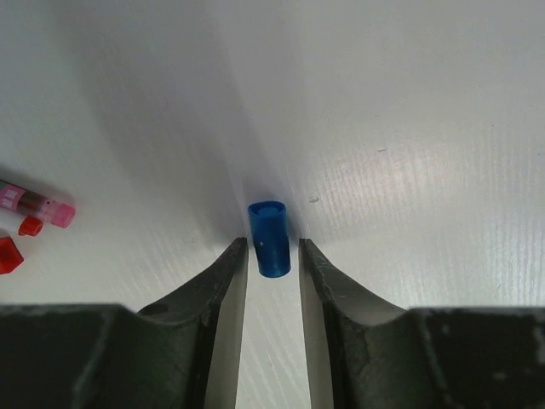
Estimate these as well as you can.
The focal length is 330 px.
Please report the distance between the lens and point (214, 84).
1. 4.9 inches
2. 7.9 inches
1
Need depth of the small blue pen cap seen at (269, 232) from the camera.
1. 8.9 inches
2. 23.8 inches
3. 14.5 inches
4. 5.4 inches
4
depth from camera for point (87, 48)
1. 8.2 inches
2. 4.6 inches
2
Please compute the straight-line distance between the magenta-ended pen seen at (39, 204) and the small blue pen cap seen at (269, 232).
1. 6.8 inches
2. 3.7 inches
2
